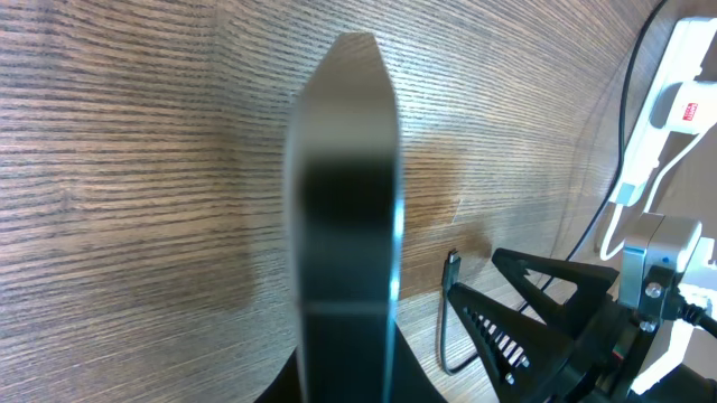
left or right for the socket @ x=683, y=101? right
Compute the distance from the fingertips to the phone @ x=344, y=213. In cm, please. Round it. 6 centimetres
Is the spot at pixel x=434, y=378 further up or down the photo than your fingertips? down
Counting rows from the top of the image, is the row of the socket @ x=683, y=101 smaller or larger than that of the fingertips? smaller
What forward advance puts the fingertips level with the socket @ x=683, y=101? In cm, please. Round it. 29 centimetres
